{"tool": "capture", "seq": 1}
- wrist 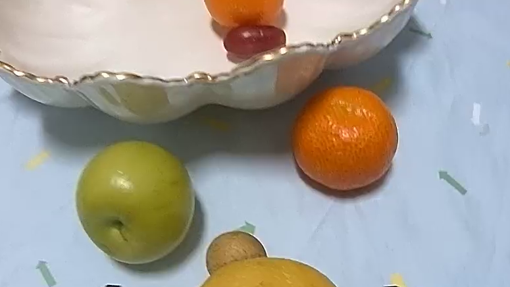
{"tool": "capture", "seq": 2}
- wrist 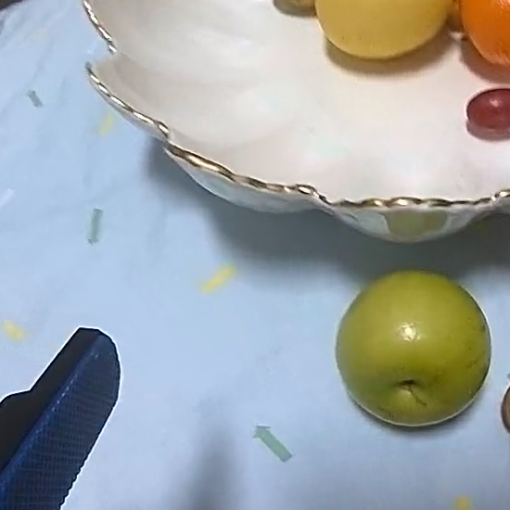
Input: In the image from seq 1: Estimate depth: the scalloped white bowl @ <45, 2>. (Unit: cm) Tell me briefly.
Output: 23.7 cm, roughly.
